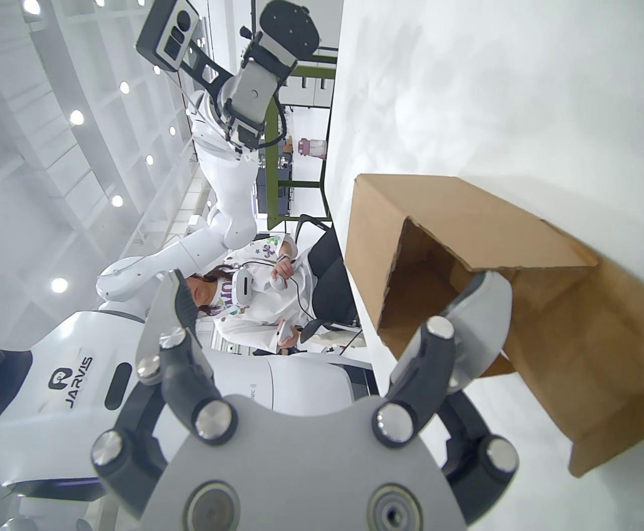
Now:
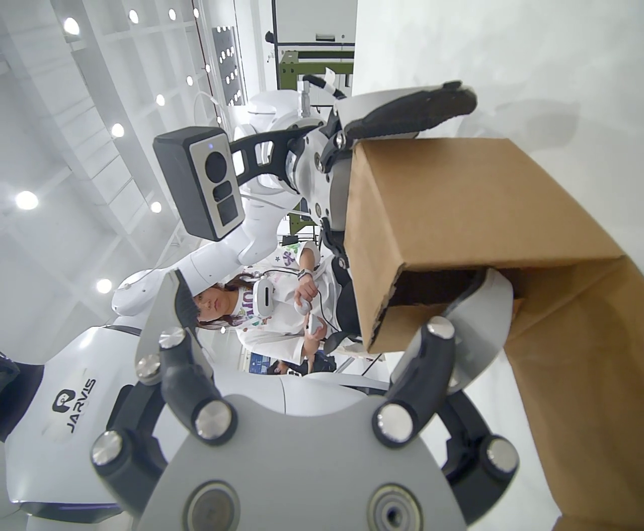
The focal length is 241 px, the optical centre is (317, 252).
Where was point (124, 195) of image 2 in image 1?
[81, 187]
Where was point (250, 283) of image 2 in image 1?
[229, 274]
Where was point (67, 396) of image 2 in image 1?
[64, 374]
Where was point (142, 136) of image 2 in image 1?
[103, 124]
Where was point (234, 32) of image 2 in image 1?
[205, 23]
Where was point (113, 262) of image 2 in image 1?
[69, 260]
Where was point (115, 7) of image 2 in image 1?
out of view
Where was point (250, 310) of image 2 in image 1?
[229, 299]
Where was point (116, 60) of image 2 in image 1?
[79, 44]
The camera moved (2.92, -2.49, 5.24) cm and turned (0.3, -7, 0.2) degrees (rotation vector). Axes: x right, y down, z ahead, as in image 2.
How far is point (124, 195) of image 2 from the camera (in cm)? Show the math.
In image 1: (81, 187)
Lens distortion: too large to triangulate
Depth: about 445.9 cm
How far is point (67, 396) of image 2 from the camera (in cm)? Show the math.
In image 1: (64, 374)
Lens distortion: too large to triangulate
Depth: about 30.5 cm
